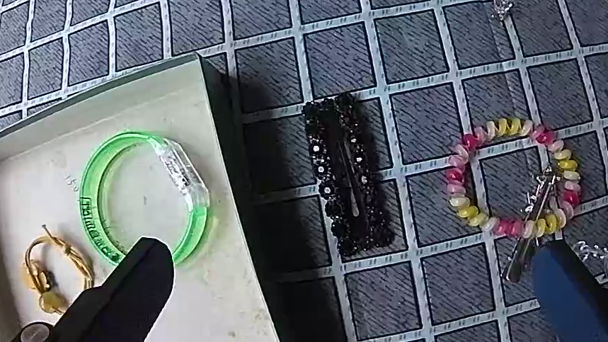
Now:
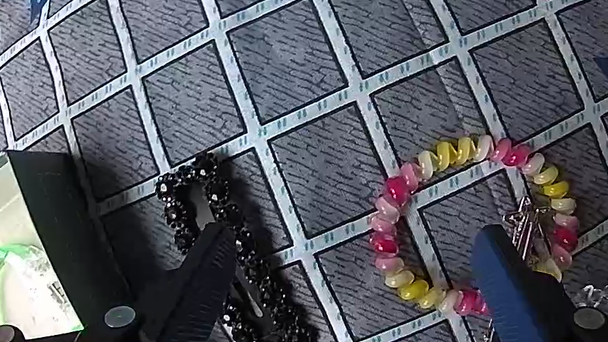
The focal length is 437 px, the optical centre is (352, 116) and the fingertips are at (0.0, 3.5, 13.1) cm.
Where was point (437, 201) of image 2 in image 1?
[492, 157]
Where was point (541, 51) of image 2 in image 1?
[571, 78]
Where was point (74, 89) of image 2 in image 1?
[242, 29]
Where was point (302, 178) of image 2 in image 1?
[408, 124]
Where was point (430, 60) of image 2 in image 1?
[502, 67]
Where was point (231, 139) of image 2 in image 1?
[364, 88]
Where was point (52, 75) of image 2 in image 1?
[223, 15]
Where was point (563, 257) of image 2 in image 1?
[568, 210]
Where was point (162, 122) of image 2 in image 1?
[314, 67]
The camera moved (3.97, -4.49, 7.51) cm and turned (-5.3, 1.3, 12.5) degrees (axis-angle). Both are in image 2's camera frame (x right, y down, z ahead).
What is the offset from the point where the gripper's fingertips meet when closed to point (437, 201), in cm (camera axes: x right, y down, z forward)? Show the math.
In image 1: (492, 157)
Lens distortion: small
Corrected for the turn = (492, 157) rotated by (5.3, -1.3, -12.5) degrees = (482, 87)
Parallax in y = 87 − 201 = -114 px
Pixels from centre = 87 − 116 = -29 px
Depth = (focal length × move down − pixels from centre × move ahead) / parallax = (437 × (-4.49) − (-29) × 7.51) / (-114) = (-1962.13 − (-217.79)) / (-114) = -1744.34 / (-114) = 15.3 cm
Right of the camera ≈ 3.1 cm
Down from the camera ≈ 3.1 cm
Offset = (right, down, depth) − fingertips = (3.1, 3.1, 15.3) − (0.0, 3.5, 13.1) = (3.1, -0.4, 2.2) cm
Between the fingers? no
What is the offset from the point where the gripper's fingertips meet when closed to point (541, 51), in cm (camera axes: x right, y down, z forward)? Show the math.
In image 1: (571, 78)
Lens distortion: too large to triangulate
Depth ≈ 15.4 cm
Right of the camera ≈ 7.2 cm
Down from the camera ≈ -2.5 cm
Offset = (right, down, depth) − fingertips = (7.2, -2.5, 15.4) − (0.0, 3.5, 13.1) = (7.2, -6.0, 2.3) cm
Between the fingers? no
